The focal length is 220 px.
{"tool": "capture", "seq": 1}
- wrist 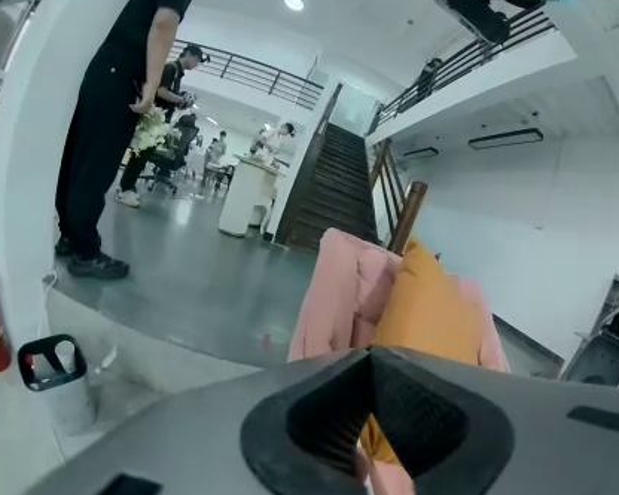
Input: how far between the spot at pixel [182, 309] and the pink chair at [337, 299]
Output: about 0.80 m
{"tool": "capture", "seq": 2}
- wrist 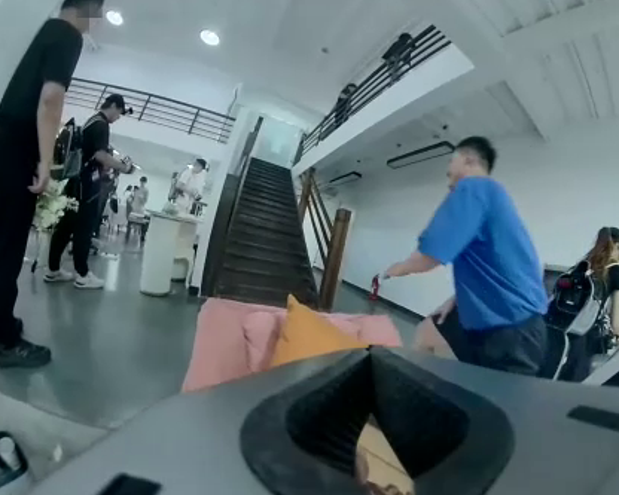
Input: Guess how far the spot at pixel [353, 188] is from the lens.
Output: about 5.12 m
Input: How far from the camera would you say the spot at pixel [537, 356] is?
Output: about 0.45 m
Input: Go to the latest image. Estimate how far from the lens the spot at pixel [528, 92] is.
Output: about 1.10 m
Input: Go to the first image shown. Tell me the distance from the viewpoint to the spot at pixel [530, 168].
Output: about 1.95 m
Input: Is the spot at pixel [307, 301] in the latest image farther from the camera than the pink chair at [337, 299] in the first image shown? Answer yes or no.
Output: yes
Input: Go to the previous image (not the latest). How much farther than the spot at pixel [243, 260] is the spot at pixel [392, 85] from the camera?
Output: about 3.65 m
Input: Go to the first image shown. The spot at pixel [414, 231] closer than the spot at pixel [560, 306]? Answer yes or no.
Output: no
